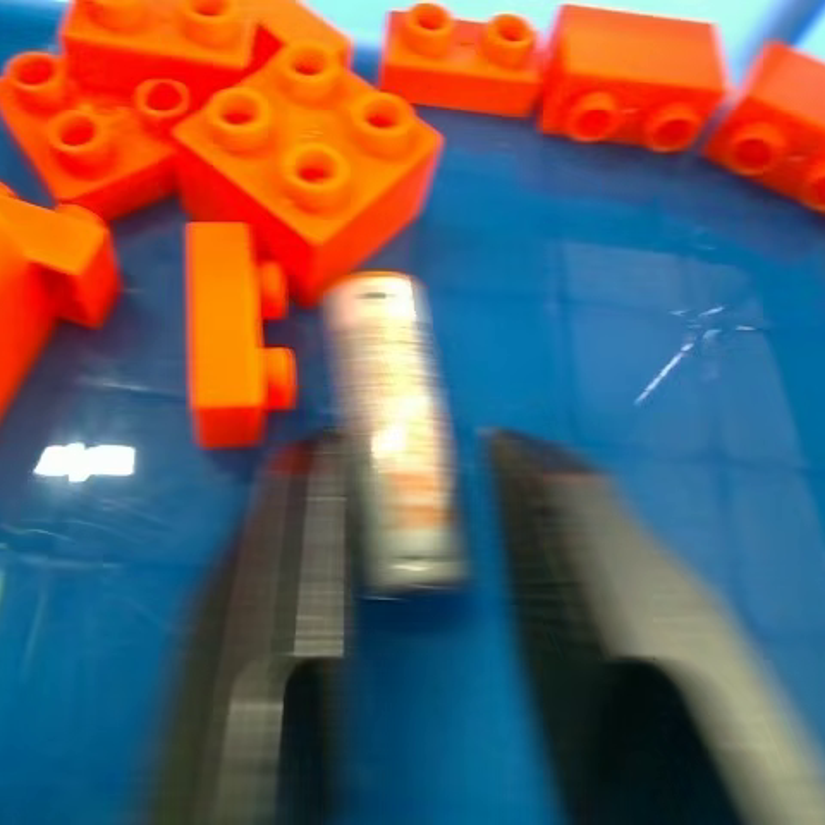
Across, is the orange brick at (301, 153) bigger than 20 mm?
yes
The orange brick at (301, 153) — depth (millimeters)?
110
